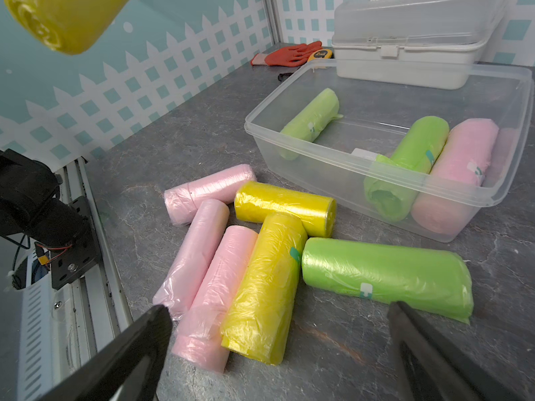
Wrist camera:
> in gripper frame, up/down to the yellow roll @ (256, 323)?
down by 0.091m
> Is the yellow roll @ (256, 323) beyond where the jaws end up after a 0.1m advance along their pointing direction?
no
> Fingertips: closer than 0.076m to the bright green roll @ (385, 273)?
no
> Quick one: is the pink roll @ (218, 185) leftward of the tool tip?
yes
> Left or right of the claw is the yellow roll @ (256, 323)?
left
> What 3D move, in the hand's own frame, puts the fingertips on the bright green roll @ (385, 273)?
right by 0.098m, then down by 0.064m, then forward by 0.092m
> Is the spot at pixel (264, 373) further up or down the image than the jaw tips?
down
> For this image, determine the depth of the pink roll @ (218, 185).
about 0.338m
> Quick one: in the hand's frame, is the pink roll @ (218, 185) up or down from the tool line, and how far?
down by 0.052m
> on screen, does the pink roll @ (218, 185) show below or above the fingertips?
above
